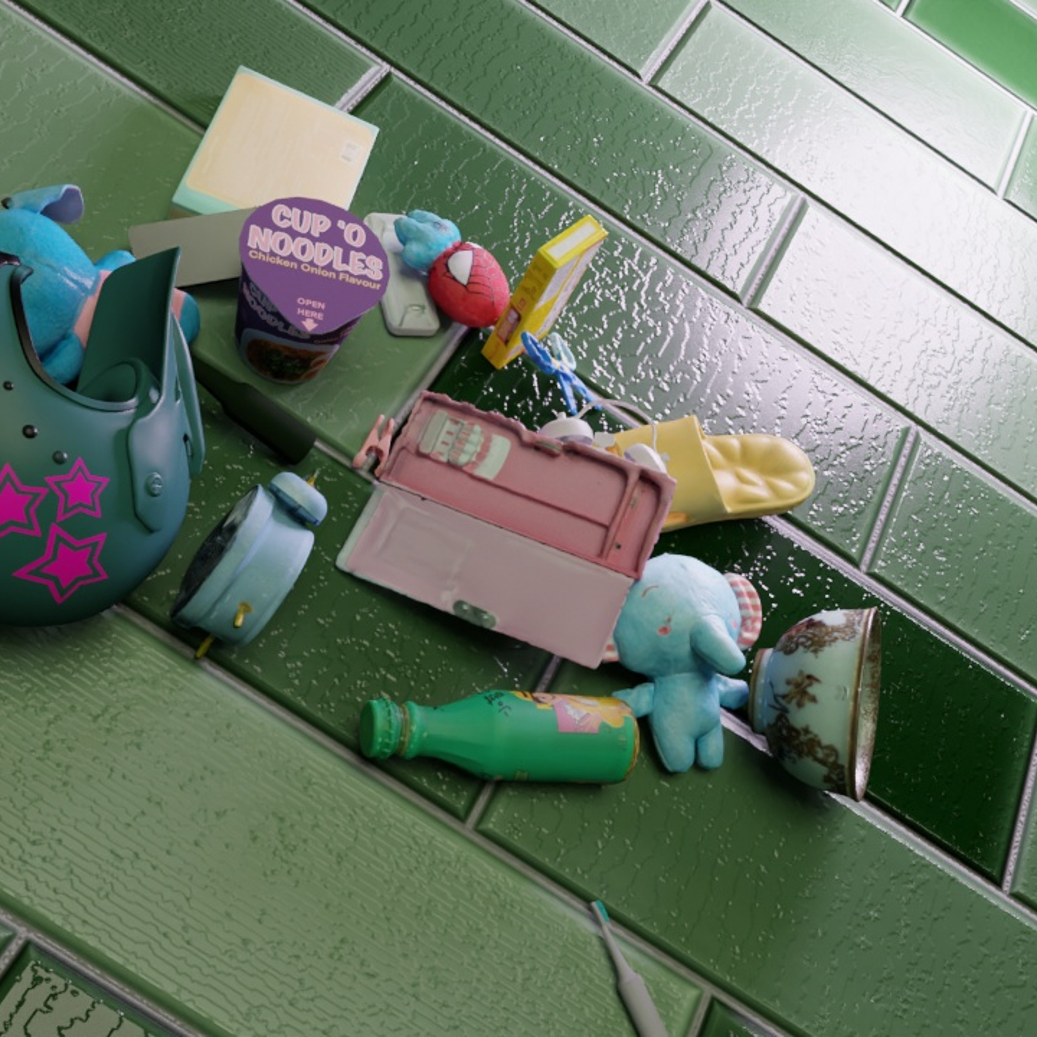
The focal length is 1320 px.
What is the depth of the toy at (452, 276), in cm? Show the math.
Edge pixels: (408, 211), (496, 323)
Physical size parallel to the image plane ≈ 13.0 cm
Apparent size = sqrt((496 - 408)^2 + (323 - 211)^2) = 142 px
Depth = focal length * physical size / apparent size = 1320 * 13.0 / 142 = 120.8 cm
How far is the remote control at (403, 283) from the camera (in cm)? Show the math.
Edge pixels: (374, 212), (418, 337)
Physical size parallel to the image plane ≈ 12.3 cm
Apparent size = sqrt((418 - 374)^2 + (337 - 212)^2) = 133 px
Depth = focal length * physical size / apparent size = 1320 * 12.3 / 133 = 122.1 cm
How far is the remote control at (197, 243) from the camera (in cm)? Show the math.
Edge pixels: (129, 229), (252, 212)
Physical size parallel to the image plane ≈ 10.6 cm
Apparent size = sqrt((252 - 129)^2 + (229 - 212)^2) = 124 px
Depth = focal length * physical size / apparent size = 1320 * 10.6 / 124 = 112.8 cm
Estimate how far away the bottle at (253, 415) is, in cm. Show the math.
Edge pixels: (193, 356), (308, 454)
Physical size parallel to the image plane ≈ 12.2 cm
Apparent size = sqrt((308 - 193)^2 + (454 - 356)^2) = 151 px
Depth = focal length * physical size / apparent size = 1320 * 12.2 / 151 = 106.6 cm
